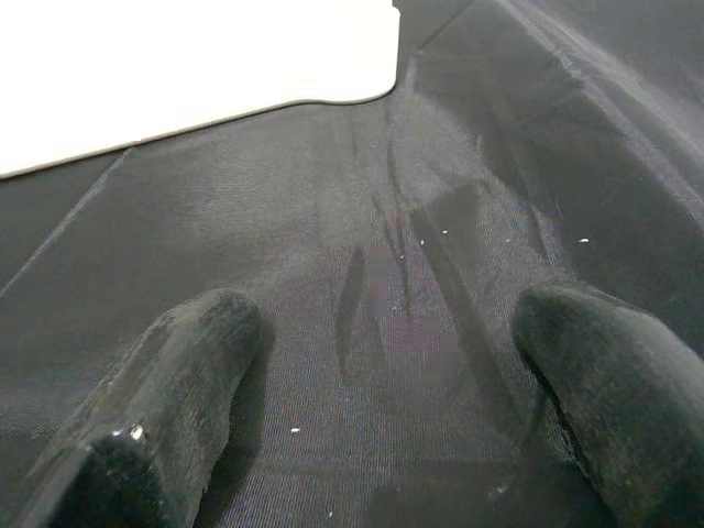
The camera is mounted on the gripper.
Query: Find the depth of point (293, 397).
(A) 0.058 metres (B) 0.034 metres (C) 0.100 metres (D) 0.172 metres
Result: C
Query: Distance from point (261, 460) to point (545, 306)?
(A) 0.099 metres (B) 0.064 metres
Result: B
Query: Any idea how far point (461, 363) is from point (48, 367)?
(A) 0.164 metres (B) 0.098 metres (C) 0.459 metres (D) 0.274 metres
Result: B
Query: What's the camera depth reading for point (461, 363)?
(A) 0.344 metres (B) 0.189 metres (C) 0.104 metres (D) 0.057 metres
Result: C
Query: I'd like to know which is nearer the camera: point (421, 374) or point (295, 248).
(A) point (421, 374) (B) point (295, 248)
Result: A
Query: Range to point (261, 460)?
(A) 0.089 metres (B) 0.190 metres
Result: A
